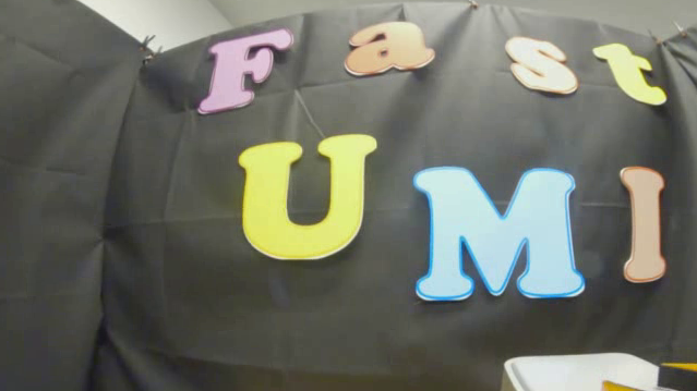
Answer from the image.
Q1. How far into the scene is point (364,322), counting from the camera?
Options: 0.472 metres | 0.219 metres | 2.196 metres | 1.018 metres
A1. 0.472 metres

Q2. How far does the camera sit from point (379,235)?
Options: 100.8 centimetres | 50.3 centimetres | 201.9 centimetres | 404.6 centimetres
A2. 50.3 centimetres

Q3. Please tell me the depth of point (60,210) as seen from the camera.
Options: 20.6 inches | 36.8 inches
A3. 20.6 inches

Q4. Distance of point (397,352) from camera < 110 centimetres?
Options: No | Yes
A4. Yes

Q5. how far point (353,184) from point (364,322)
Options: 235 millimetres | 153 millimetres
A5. 235 millimetres

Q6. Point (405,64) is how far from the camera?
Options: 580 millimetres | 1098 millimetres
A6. 580 millimetres

